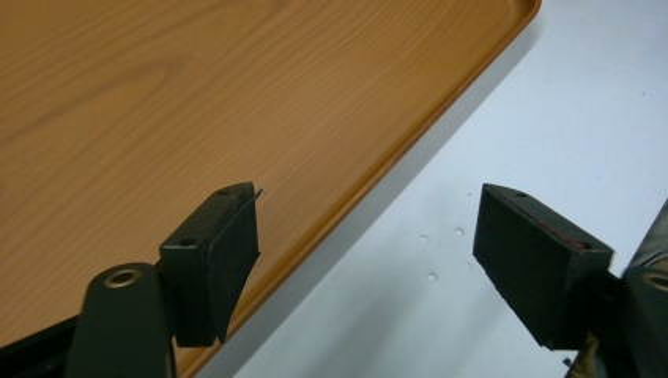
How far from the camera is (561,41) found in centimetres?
18.5

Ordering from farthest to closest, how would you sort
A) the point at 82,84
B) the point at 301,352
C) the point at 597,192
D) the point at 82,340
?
the point at 82,84
the point at 597,192
the point at 301,352
the point at 82,340

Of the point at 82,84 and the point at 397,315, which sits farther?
the point at 82,84

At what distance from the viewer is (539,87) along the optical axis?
0.173 metres

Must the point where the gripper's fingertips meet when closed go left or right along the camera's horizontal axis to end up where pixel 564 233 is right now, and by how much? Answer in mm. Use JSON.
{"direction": "right", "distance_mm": 39}

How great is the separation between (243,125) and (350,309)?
9.6 cm

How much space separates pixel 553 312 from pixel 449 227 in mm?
73

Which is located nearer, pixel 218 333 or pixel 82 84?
pixel 218 333

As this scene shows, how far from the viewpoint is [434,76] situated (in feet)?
0.566

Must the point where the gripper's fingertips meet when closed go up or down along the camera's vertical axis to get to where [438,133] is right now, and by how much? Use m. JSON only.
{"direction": "up", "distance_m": 0.034}

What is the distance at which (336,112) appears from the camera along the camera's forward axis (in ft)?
0.538

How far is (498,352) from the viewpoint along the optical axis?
0.412 feet

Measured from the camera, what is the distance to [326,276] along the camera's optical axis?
0.446ft

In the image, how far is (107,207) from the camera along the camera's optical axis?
14.6 centimetres

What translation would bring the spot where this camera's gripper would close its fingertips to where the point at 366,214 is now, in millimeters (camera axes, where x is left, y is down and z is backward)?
(-4, 3, -32)

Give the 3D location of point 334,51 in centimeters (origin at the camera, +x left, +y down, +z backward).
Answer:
(0.0, -7.2, -17.9)

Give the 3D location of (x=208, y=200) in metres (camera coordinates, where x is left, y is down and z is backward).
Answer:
(0.032, 0.003, -0.087)

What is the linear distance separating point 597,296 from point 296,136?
124mm

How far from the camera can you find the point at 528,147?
0.159 meters

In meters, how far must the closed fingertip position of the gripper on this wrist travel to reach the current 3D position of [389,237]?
0.034

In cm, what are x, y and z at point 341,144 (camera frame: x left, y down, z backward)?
(-0.3, -2.1, -15.7)

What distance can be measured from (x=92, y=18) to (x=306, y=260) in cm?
18.1

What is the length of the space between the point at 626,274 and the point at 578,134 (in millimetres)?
124

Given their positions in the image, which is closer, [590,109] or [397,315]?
[397,315]

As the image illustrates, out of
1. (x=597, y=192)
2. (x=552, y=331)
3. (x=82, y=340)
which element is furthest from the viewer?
(x=597, y=192)

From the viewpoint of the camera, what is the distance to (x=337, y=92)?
0.169 m
